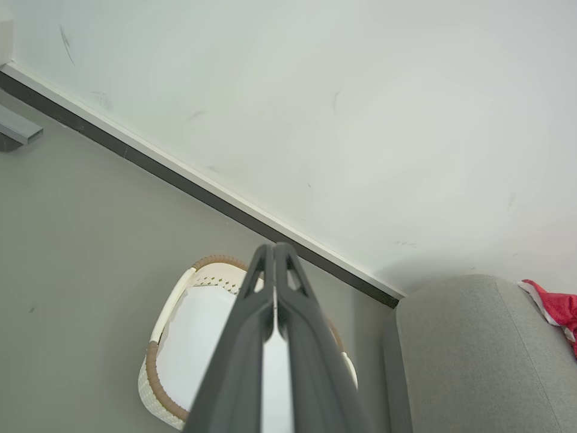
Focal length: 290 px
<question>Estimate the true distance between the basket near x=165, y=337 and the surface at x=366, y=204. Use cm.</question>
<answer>50.6 centimetres.</answer>
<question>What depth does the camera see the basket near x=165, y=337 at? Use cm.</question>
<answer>35.2 centimetres.</answer>
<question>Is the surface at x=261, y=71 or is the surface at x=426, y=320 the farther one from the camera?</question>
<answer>The surface at x=426, y=320.</answer>
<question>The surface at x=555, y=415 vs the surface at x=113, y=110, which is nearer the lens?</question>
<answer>The surface at x=555, y=415.</answer>
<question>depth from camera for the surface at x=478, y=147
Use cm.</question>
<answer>58.1 centimetres.</answer>
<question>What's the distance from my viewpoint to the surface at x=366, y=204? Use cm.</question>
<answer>68.9 centimetres.</answer>
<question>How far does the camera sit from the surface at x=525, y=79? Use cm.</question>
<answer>50.2 centimetres.</answer>
